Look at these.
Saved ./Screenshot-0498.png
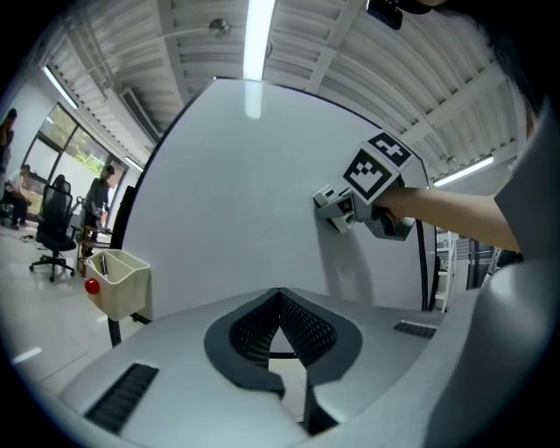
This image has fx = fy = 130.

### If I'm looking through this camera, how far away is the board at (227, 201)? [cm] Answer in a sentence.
The board at (227, 201) sits about 27.8 cm away.

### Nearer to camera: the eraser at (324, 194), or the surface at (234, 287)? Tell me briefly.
The surface at (234, 287).

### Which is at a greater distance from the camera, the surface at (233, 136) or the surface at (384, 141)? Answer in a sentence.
The surface at (233, 136), it's more distant.

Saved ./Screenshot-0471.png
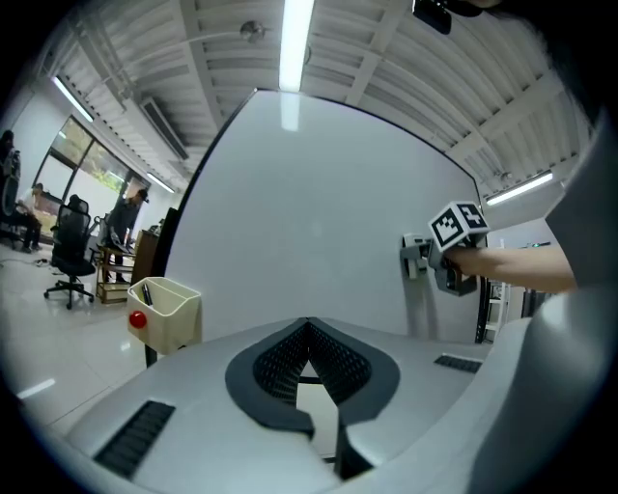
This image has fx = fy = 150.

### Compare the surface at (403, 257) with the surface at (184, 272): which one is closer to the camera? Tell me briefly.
The surface at (184, 272), it seems.

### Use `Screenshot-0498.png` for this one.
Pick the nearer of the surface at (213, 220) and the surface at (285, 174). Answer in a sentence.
The surface at (213, 220) is in front.

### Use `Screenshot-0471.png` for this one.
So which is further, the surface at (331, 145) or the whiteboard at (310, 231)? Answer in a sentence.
The surface at (331, 145) sits farther back.

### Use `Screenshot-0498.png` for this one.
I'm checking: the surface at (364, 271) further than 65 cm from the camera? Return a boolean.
False

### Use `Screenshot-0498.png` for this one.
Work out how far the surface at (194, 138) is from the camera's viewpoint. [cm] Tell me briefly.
Looks like 29.3 cm.

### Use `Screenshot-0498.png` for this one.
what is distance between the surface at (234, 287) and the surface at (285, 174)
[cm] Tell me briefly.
Around 28.3 cm.

